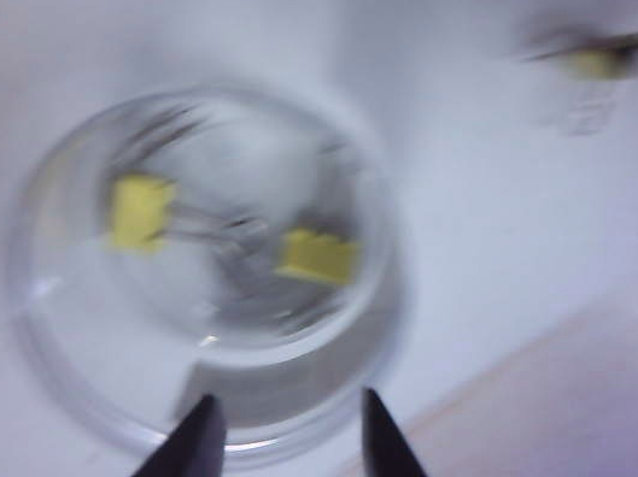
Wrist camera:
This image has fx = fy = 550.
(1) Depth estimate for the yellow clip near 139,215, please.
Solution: approximately 0.182m
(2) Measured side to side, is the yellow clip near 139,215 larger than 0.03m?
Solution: no
